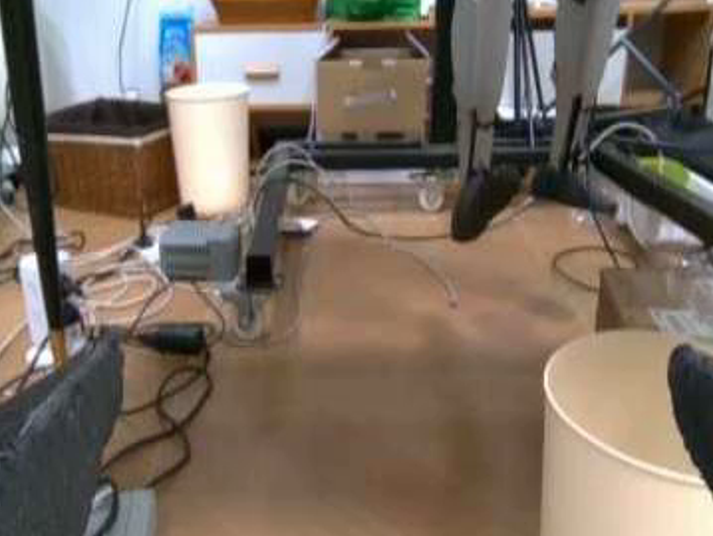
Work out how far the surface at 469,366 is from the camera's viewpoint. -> 119.0 centimeters.
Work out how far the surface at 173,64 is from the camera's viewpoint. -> 237.8 centimeters.
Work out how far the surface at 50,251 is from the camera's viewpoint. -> 104.3 centimeters.
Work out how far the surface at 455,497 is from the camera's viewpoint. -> 89.0 centimeters.
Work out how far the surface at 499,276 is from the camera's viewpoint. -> 153.4 centimeters.
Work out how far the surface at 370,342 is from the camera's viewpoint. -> 127.2 centimeters.
